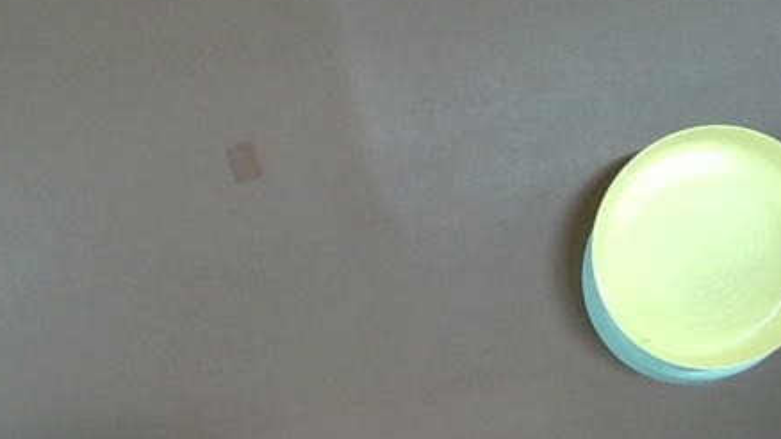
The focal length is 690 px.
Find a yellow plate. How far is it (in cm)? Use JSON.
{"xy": [712, 236], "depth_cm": 53.6}
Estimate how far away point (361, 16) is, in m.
0.542
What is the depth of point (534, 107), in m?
0.546
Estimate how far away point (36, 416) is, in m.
0.574
